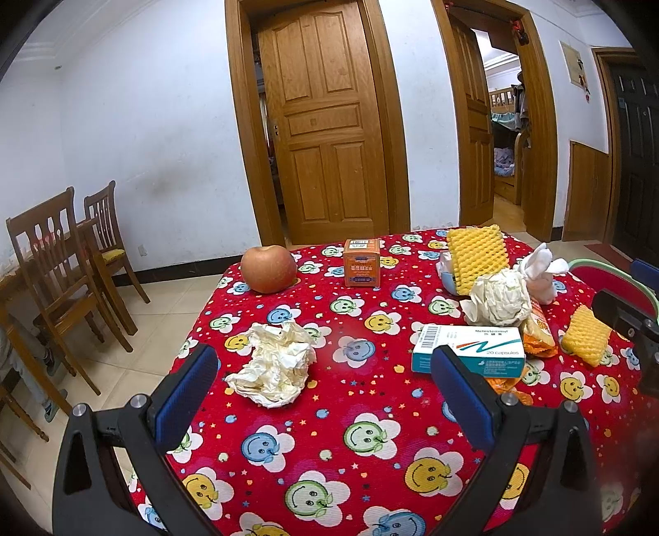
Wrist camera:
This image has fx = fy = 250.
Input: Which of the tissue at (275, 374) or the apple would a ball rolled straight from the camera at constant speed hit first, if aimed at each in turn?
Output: the tissue
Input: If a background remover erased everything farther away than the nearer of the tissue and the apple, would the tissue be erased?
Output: no
